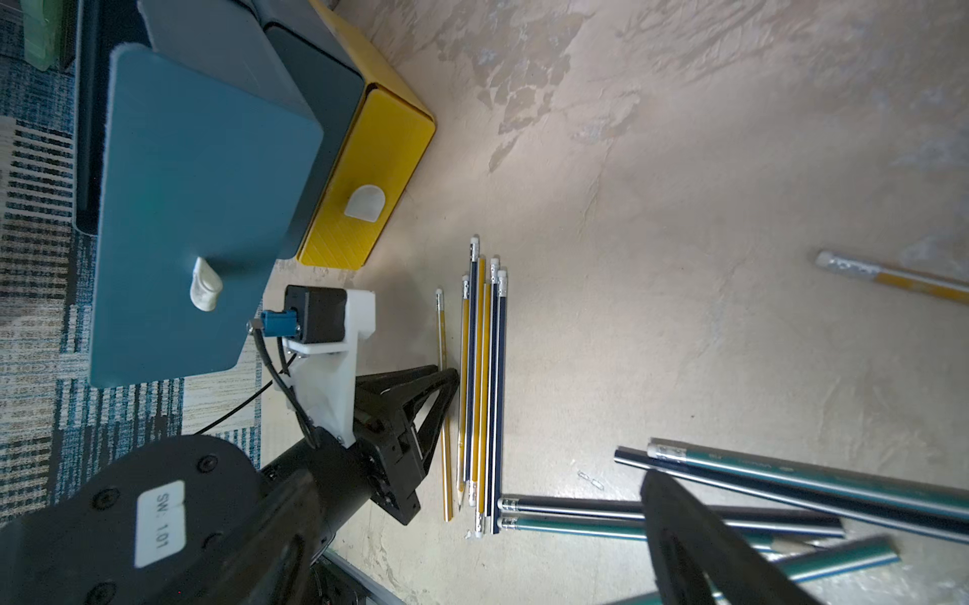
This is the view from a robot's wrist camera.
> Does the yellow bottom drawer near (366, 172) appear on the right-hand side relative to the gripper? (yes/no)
no
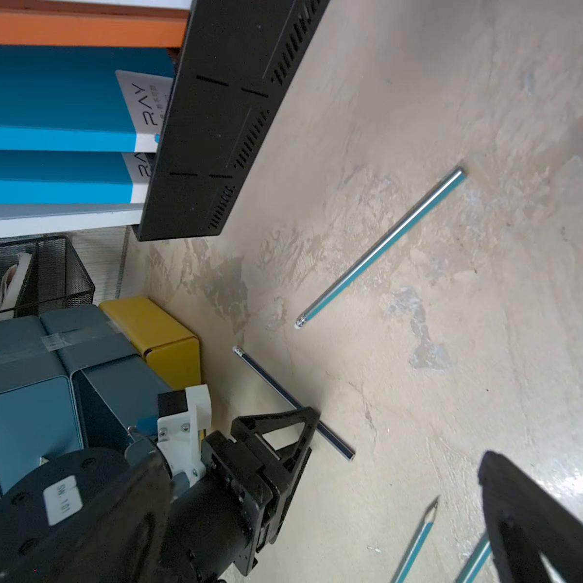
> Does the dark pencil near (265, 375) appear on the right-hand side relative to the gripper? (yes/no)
no
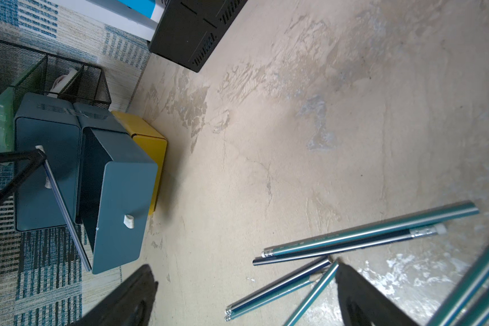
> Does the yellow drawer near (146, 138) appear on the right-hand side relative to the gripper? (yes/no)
no
